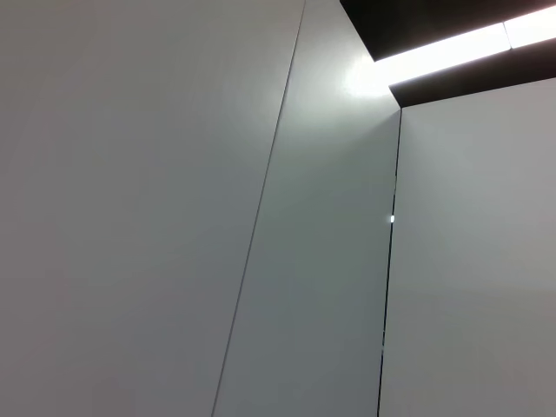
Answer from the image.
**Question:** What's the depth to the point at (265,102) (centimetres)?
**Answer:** About 69.8 centimetres.

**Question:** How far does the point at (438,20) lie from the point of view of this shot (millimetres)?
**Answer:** Roughly 2582 millimetres.

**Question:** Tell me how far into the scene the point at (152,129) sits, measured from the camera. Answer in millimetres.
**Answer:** 513 millimetres.

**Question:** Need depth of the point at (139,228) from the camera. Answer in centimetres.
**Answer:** It's 48.7 centimetres away.

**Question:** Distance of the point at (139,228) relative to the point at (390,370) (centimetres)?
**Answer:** Somewhere around 59.7 centimetres.

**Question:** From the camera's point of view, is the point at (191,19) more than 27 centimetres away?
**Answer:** yes

